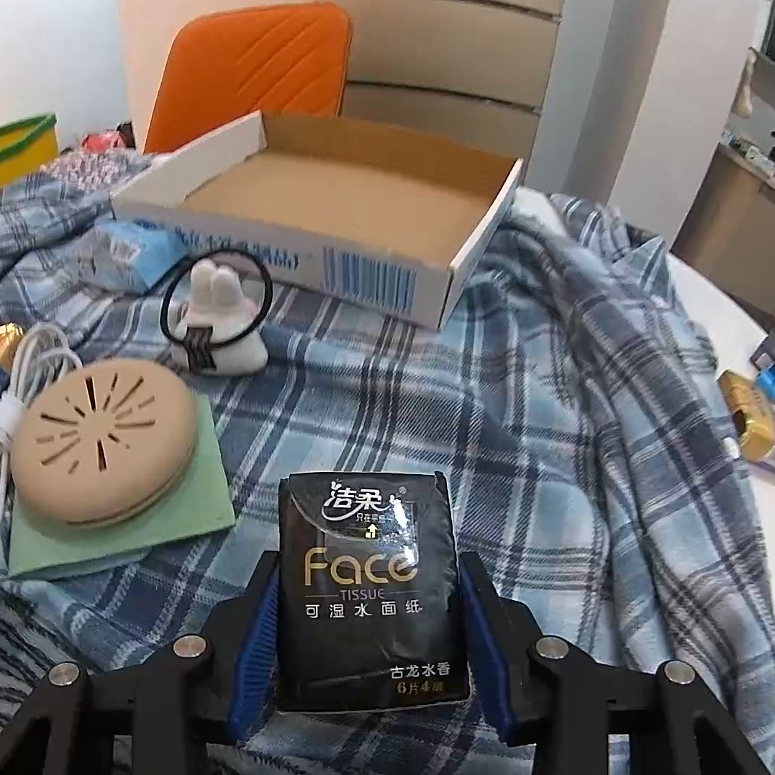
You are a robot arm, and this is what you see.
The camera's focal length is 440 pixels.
**Question:** To look directly at the beige round disc, should a person facing the camera head-on turn left or right?
**Answer:** right

**Question:** For a person standing opposite the camera and facing it, which side of the black Face tissue pack is the beige round disc on from their point of view, right or left?
**Answer:** right

